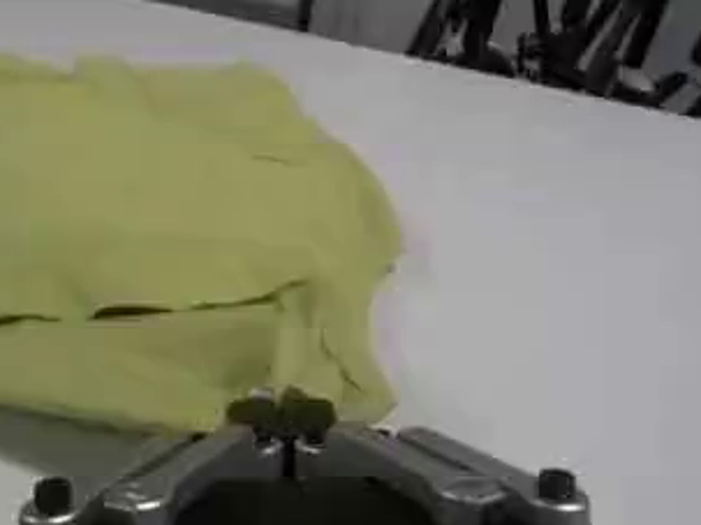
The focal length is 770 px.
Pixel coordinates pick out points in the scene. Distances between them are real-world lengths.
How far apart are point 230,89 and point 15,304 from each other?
28.2 cm

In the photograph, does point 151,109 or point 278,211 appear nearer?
point 278,211

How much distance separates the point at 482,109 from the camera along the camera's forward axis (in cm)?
62.2

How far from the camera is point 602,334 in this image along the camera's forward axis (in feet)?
1.275

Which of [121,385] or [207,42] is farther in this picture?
[207,42]

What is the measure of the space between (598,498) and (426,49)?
1011 millimetres

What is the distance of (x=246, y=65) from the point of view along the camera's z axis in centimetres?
57.7

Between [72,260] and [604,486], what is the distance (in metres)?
0.239

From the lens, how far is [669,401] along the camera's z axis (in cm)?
35.5

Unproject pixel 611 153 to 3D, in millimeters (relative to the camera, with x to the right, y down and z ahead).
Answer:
(193, -82, 599)

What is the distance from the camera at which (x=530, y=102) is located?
2.146ft

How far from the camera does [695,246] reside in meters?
0.492

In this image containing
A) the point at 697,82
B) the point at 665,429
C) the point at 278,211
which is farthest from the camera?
the point at 697,82

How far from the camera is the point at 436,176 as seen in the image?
503 mm

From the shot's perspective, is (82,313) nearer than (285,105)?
Yes

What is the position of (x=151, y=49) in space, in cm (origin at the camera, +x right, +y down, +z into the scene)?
(-16.1, -17.1, 60.0)

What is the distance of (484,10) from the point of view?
1.117m

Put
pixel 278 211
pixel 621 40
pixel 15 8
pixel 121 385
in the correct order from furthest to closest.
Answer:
1. pixel 621 40
2. pixel 15 8
3. pixel 278 211
4. pixel 121 385

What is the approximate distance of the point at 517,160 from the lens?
1.804ft

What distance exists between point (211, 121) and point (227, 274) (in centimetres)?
18.6

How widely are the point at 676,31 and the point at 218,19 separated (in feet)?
3.056

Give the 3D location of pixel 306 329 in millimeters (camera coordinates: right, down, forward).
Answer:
(-20, 29, 334)

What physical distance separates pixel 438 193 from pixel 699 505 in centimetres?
23.7
